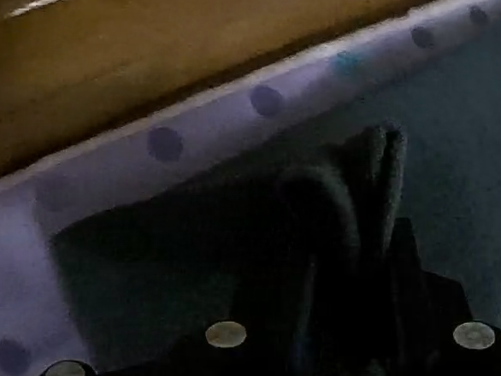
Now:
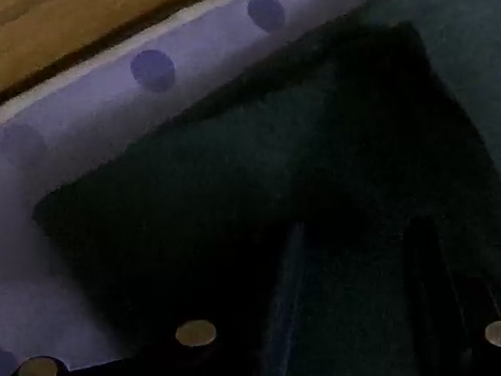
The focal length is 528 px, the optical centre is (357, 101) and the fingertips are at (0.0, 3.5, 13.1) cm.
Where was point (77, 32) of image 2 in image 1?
[105, 109]
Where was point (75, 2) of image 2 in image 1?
[105, 87]
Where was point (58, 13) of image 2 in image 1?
[91, 95]
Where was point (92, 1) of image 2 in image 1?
[119, 86]
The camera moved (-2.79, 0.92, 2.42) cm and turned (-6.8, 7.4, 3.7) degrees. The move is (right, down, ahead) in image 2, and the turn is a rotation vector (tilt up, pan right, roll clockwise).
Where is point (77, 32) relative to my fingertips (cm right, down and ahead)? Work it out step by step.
Same point in image 1: (105, 109)
Lens distortion: too large to triangulate
Depth ≈ 12.7 cm
Right of the camera ≈ -7.5 cm
Down from the camera ≈ -1.8 cm
From the fingertips = (right, down, depth) - fingertips = (-7.5, -1.8, 12.7) - (0.0, 3.5, 13.1) = (-7.5, -5.3, -0.4) cm
Would closing now pinch that exact spot? no
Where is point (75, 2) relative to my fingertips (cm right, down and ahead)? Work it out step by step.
Same point in image 1: (105, 87)
Lens distortion: too large to triangulate
Depth ≈ 11.9 cm
Right of the camera ≈ -7.2 cm
Down from the camera ≈ -2.5 cm
From the fingertips = (right, down, depth) - fingertips = (-7.2, -2.5, 11.9) - (0.0, 3.5, 13.1) = (-7.2, -6.0, -1.2) cm
Would closing now pinch that exact spot? no
